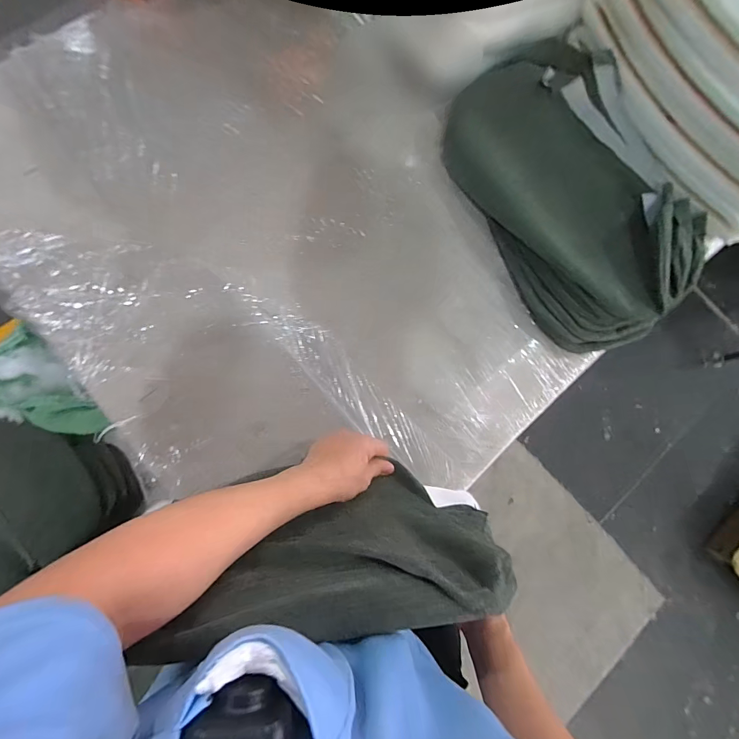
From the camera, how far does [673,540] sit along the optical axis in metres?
1.31

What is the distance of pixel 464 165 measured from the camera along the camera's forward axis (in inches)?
23.37

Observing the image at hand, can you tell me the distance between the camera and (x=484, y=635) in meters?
0.47

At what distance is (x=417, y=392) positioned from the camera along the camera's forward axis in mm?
573

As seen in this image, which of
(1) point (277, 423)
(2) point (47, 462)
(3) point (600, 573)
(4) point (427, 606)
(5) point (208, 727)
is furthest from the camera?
(3) point (600, 573)

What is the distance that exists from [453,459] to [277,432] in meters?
0.27

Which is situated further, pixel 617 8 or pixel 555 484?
pixel 555 484

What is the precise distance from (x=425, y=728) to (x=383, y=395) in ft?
1.25

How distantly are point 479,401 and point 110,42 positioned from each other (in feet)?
2.78

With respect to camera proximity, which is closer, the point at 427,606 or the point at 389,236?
the point at 427,606

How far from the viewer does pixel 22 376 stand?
587 mm

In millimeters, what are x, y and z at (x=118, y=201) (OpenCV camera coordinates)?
(-395, -265, 579)

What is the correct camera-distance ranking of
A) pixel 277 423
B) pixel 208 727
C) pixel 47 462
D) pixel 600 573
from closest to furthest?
pixel 208 727 → pixel 277 423 → pixel 47 462 → pixel 600 573

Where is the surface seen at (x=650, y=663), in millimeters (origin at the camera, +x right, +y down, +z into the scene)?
(948, 994, 1243)

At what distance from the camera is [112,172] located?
1.920ft

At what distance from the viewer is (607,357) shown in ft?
4.41

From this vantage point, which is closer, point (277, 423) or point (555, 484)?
point (277, 423)

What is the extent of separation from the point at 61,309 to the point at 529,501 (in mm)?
1384

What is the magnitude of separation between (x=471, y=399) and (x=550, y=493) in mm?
928

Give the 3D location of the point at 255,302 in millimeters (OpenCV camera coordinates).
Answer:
(-173, -102, 561)

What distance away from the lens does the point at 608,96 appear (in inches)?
23.76

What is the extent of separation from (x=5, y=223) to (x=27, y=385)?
0.26 meters

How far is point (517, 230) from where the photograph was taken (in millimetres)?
581
